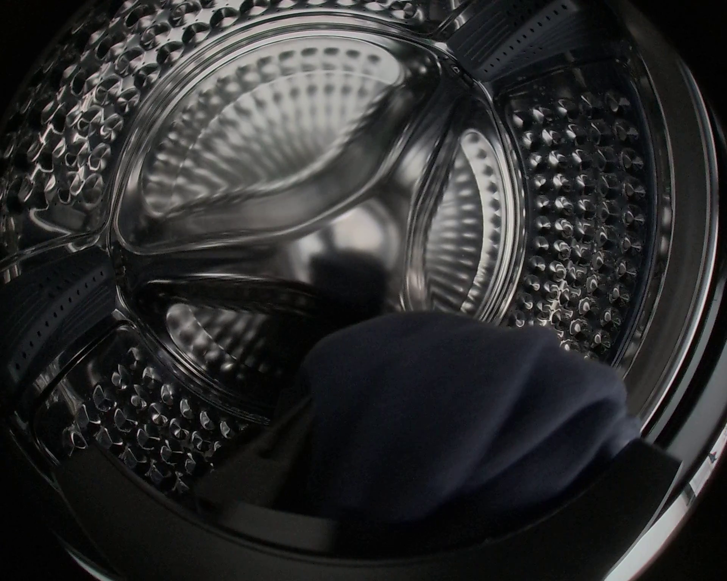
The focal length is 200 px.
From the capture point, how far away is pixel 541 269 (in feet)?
0.71

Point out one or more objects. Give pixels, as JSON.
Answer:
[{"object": "drum", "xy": [265, 136]}]

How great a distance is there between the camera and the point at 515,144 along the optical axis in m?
0.17

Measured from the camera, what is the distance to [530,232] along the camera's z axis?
8.62 inches

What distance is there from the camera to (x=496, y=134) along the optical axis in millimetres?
173

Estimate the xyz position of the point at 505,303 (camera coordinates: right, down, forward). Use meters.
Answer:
(0.214, 0.022, 0.254)

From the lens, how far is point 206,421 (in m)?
0.17

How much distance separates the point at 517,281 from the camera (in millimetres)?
242

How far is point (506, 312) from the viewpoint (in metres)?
0.25

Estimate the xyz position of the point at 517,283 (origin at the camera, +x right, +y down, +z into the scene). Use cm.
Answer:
(22.7, -0.7, 24.3)

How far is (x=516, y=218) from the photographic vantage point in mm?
224

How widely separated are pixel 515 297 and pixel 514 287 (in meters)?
0.01
